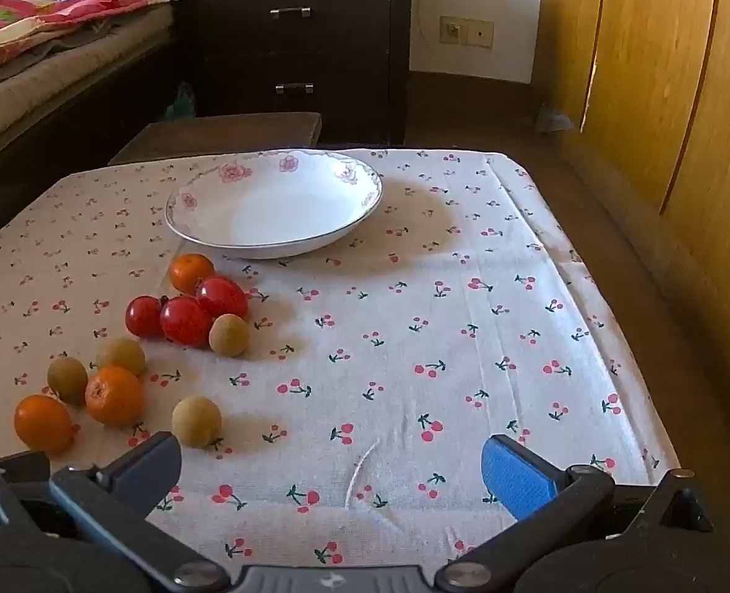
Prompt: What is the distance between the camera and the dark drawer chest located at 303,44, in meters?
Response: 0.967 m.

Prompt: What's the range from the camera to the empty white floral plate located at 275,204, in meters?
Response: 0.411 m.

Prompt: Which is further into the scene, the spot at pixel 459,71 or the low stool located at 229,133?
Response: The spot at pixel 459,71.

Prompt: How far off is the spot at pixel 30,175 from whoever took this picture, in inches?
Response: 19.0 in.

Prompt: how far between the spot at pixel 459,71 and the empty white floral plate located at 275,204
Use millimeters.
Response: 1205 mm.

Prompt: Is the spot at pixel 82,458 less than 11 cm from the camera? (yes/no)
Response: No.

